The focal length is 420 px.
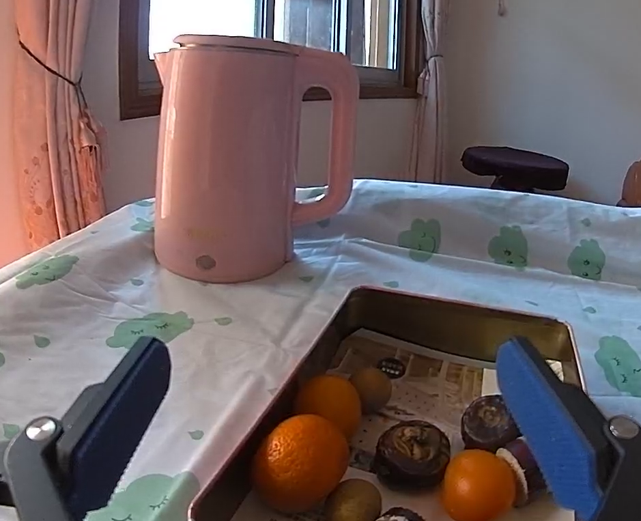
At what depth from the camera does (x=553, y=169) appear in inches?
71.14

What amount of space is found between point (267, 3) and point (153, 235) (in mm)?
1241

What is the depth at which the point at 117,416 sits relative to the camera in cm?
7.8

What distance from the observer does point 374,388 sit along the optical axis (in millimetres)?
223

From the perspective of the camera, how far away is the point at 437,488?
0.18 metres

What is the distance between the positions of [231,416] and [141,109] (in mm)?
987

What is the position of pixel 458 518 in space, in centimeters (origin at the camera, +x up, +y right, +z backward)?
(-11.8, 6.1, -15.5)

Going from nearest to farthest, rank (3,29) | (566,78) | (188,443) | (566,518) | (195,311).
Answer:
(566,518) → (188,443) → (195,311) → (3,29) → (566,78)

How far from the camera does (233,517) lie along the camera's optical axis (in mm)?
162

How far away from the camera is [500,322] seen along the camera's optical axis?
0.832 ft

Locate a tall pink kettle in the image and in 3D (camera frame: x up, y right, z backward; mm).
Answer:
(234, 166), at (79, -73, -343)

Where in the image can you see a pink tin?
(449, 310)

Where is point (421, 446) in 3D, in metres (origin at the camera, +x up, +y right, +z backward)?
(-0.088, 0.047, -0.179)

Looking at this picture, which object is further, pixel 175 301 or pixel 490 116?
pixel 490 116

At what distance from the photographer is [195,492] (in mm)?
173

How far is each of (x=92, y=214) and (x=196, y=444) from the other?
78.7cm

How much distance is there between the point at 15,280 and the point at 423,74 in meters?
2.34

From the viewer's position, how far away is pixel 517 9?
1.99 metres

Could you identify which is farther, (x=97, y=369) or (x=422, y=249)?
(x=422, y=249)
